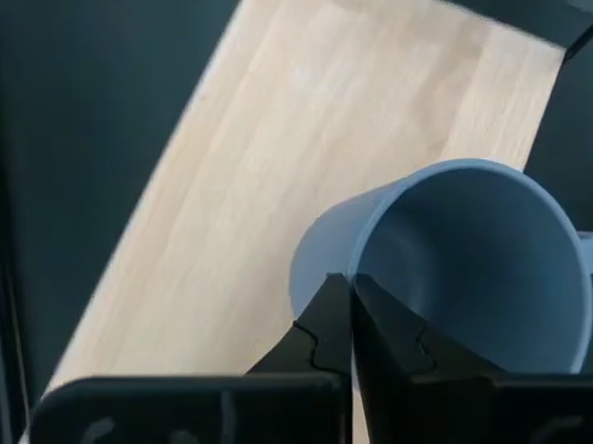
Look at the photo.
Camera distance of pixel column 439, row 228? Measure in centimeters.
17.5 centimeters
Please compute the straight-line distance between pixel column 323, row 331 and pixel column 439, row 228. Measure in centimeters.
12.0 centimeters
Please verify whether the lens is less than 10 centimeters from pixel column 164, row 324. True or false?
false
